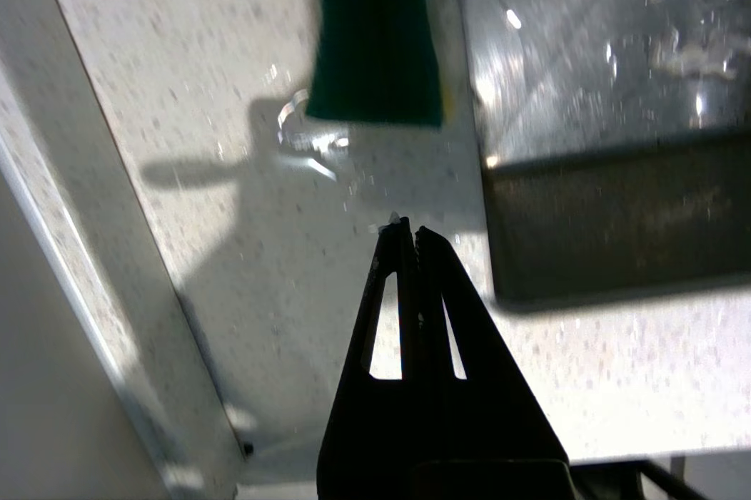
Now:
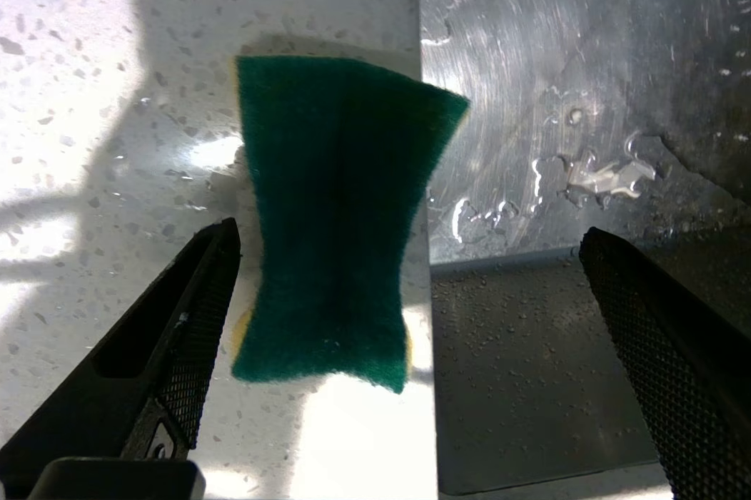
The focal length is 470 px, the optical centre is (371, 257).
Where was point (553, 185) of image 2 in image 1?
[635, 70]
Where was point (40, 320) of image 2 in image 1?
[174, 99]
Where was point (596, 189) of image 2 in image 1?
[682, 69]
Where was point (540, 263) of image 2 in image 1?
[623, 156]
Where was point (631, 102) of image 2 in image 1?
out of view
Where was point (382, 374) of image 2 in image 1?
[424, 113]
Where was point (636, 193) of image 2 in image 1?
[731, 74]
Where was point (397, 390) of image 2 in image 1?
[439, 130]
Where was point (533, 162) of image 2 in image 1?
[609, 45]
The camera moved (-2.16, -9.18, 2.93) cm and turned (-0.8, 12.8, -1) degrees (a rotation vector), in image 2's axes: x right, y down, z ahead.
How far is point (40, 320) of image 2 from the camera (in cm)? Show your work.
Match in image 1: (174, 99)
Lens distortion: small
Without the rotation = (174, 99) rotated by (0.8, -12.8, 1) degrees = (37, 65)
Shift in y = 65 − 320 = -255 px
Pixels from centre = 65 − 257 = -192 px
Depth = (focal length × move down − pixels from centre × move ahead) / shift = (470 × (-9.18) − (-192) × 2.93) / (-255) = (-4314.6 − (-562.56)) / (-255) = -3752.04 / (-255) = 14.7 cm
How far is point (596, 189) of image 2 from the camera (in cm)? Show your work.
Match in image 1: (682, 69)
Lens distortion: small
Without the rotation = (682, 69) rotated by (0.8, -12.8, 1) degrees = (552, 86)
Shift in y = 86 − 189 = -103 px
Pixels from centre = 86 − 257 = -171 px
Depth = (focal length × move down − pixels from centre × move ahead) / shift = (470 × (-9.18) − (-171) × 2.93) / (-103) = (-4314.6 − (-501.03)) / (-103) = -3813.57 / (-103) = 37.0 cm
